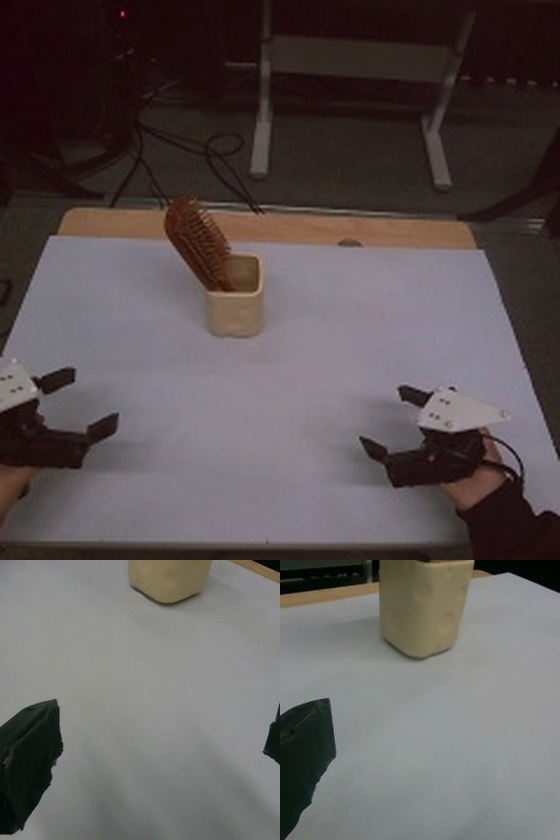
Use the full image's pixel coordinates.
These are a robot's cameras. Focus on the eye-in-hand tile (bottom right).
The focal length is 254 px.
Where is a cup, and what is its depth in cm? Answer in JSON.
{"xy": [426, 603], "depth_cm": 26.1}
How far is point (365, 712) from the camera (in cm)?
23.9
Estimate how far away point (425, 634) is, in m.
0.285
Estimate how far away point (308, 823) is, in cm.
16.2
